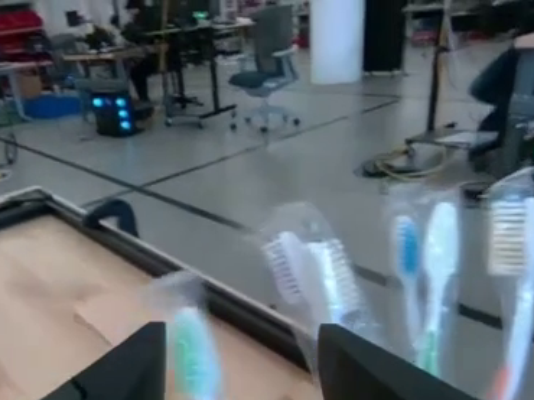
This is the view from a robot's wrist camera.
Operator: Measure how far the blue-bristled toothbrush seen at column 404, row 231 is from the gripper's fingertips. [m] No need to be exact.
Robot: 0.15m
